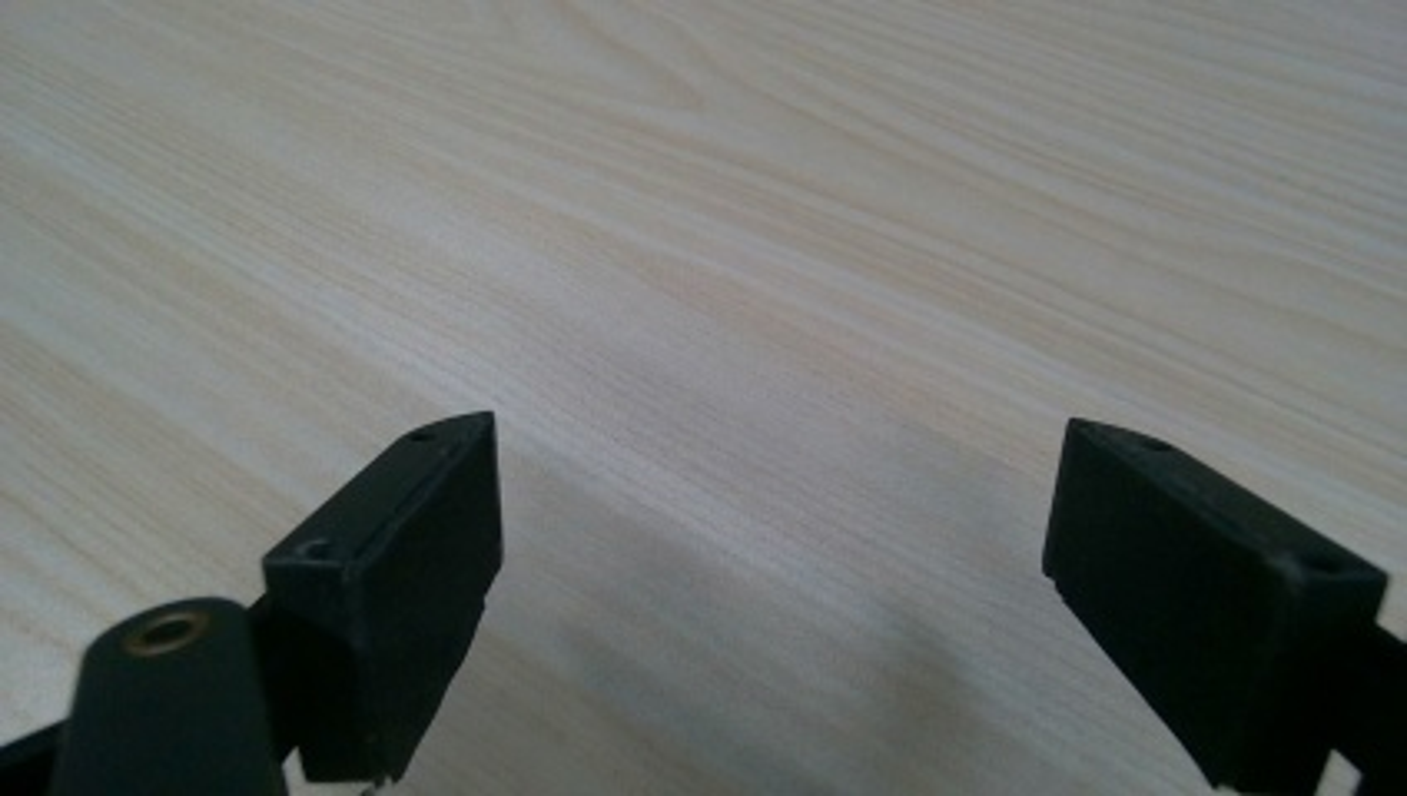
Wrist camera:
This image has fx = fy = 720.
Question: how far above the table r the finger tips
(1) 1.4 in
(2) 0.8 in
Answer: (2) 0.8 in

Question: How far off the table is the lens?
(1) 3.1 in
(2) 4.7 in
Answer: (2) 4.7 in

